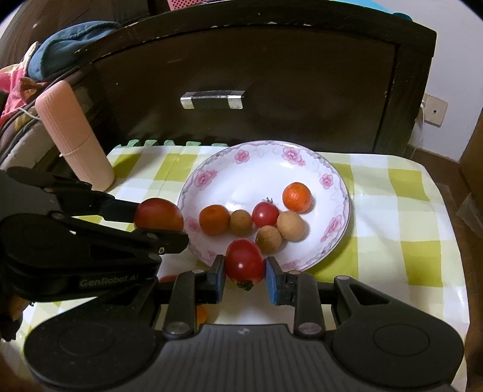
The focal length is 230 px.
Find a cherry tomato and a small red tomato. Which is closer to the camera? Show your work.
Cherry tomato: pixel (265, 214), depth ≈ 22.4 cm
Small red tomato: pixel (244, 261), depth ≈ 13.2 cm
Comparison: 13.2 < 22.4
Closer: small red tomato
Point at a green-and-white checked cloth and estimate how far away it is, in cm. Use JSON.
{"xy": [392, 217], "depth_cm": 22.3}
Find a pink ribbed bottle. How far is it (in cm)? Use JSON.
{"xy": [75, 135], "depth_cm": 22.7}
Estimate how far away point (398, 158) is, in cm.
25.9
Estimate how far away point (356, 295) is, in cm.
7.7
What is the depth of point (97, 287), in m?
0.08
